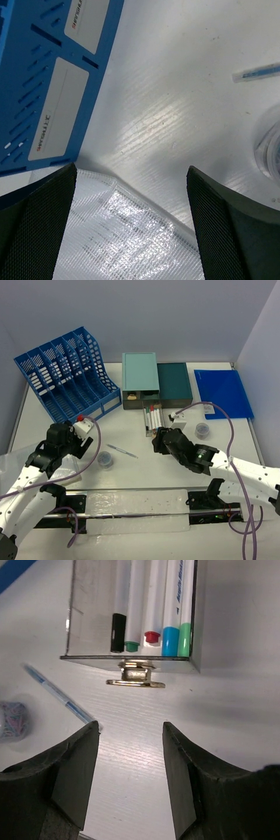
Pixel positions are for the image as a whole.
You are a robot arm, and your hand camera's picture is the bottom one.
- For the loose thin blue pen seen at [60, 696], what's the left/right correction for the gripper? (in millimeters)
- Left: 98 millimeters
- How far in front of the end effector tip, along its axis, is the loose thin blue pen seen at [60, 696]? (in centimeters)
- 11.4 centimeters
